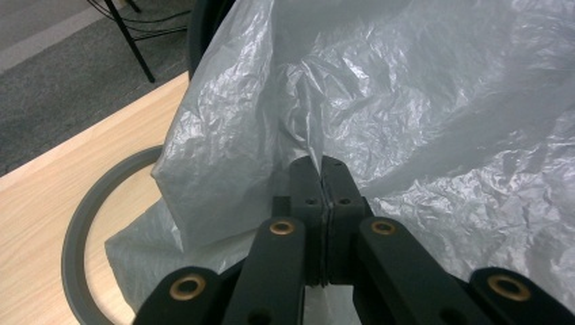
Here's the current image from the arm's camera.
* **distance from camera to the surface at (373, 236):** 6.7 centimetres.
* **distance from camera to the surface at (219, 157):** 10.5 centimetres.
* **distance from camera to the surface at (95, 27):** 135.3 centimetres.
